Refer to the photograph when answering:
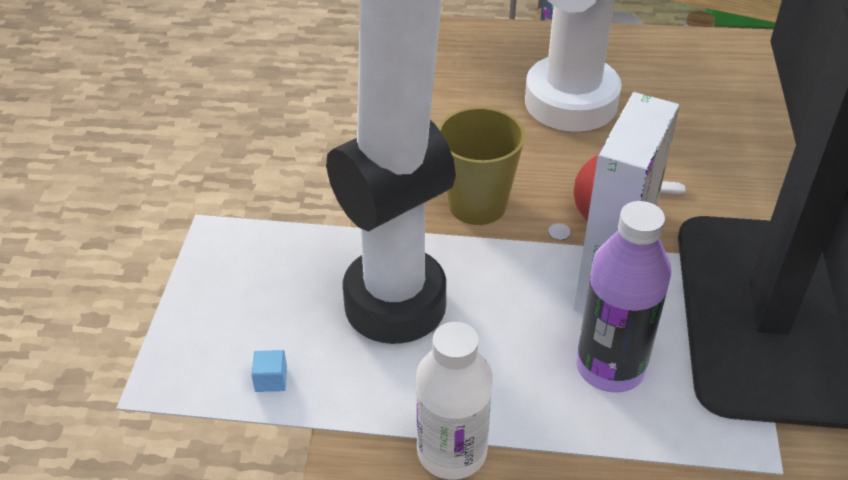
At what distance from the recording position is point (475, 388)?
65.9cm

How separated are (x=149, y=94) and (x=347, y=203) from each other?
1480mm

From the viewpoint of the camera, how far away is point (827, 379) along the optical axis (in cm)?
77.3

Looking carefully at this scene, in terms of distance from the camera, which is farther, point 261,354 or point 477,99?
point 477,99

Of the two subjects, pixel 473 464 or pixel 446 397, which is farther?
pixel 473 464

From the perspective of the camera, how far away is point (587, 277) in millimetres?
803

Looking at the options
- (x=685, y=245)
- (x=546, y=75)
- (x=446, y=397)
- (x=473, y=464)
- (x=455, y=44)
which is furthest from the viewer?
(x=455, y=44)

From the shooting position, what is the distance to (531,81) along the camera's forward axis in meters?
1.013

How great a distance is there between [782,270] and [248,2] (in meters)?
1.829

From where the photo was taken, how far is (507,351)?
80.6 cm

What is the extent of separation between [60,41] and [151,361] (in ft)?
5.393

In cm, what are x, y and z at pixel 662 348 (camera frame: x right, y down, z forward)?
(19.5, 8.9, 80.8)

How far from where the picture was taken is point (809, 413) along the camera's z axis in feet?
2.462

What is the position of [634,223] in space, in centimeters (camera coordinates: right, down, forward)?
(14.4, -1.1, 67.5)

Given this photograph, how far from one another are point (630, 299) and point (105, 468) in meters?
1.008

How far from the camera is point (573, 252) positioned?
0.886 m

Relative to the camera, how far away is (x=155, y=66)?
216.0cm
